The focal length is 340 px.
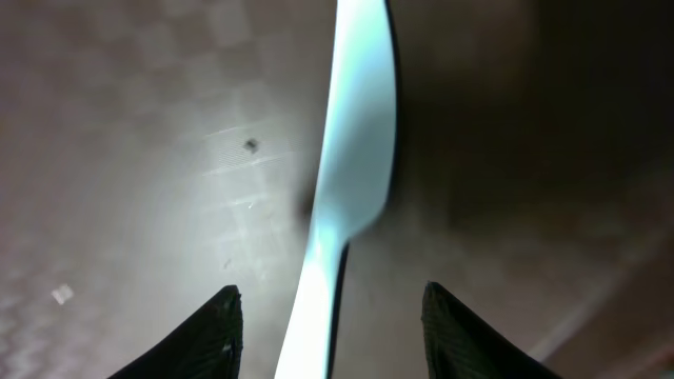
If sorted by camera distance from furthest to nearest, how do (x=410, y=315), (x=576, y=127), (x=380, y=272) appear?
(x=380, y=272) > (x=576, y=127) > (x=410, y=315)

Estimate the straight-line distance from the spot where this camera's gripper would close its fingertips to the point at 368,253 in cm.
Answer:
3.2

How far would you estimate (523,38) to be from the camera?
0.315 ft

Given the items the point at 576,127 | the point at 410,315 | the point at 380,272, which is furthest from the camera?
the point at 380,272

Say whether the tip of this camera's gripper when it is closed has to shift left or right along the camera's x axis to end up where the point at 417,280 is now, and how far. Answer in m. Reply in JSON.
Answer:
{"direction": "right", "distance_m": 0.031}

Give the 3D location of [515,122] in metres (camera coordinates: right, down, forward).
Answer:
(0.055, -0.020, 0.103)

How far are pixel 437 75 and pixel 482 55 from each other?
14 millimetres

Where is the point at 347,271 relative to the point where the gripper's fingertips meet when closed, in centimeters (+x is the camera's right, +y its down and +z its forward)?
(0.5, -0.4, 3.1)

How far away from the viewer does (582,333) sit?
122mm

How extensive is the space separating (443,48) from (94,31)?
0.361 ft

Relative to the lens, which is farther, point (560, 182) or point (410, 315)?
point (560, 182)

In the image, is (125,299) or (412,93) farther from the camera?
(125,299)

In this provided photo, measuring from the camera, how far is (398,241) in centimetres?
12.0

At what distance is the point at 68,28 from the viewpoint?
109 mm

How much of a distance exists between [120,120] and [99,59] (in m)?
0.020

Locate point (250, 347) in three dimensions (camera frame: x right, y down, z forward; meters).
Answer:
(-0.019, 0.036, 0.076)

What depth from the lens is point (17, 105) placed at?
0.392 feet

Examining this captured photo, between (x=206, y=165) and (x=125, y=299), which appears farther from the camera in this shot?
(x=125, y=299)

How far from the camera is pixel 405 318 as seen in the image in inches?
3.23

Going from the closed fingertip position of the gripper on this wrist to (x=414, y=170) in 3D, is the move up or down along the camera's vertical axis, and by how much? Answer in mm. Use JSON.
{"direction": "up", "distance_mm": 41}

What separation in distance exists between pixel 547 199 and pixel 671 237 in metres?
0.041

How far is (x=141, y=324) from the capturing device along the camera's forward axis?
0.145 metres

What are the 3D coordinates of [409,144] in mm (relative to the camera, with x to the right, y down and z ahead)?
(24, -14, 109)

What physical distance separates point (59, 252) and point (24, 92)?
0.063 meters

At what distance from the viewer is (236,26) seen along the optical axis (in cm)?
10.4

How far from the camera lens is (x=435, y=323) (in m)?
0.078

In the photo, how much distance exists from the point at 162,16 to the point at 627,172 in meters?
0.151
